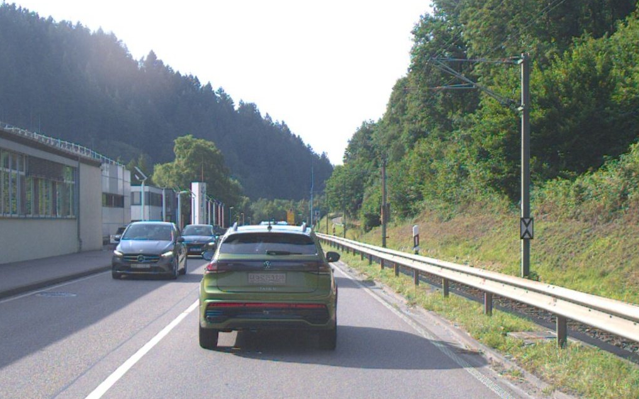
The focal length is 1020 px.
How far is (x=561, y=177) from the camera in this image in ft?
195

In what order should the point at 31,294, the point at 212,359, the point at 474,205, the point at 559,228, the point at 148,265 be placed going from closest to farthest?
1. the point at 212,359
2. the point at 31,294
3. the point at 148,265
4. the point at 559,228
5. the point at 474,205

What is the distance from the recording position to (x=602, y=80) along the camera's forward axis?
2349 inches

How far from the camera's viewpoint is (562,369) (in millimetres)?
10148

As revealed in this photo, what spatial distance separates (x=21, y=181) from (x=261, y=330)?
2558 centimetres

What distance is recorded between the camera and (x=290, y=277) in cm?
1171

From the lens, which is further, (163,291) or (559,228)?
(559,228)

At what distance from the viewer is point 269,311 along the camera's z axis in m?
11.5

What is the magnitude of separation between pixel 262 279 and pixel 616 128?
50841mm

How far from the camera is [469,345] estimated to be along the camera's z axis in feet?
44.4

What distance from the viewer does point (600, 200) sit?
4611 cm

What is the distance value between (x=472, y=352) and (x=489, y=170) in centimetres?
5046

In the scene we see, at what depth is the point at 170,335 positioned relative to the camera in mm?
14117

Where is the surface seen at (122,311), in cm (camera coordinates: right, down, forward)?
(-346, 188, 1777)

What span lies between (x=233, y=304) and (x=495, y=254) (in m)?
40.0

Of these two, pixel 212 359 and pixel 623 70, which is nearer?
pixel 212 359

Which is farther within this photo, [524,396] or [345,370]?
[345,370]

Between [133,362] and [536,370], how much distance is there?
435cm

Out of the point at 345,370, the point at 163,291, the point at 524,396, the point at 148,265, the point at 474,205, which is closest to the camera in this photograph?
the point at 524,396

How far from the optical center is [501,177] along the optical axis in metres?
61.1

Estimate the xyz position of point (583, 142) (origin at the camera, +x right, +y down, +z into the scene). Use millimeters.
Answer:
(15208, -3113, 59046)

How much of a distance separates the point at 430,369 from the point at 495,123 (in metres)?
50.8

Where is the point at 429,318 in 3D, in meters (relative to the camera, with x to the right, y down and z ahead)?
(1.87, 1.92, 17.29)
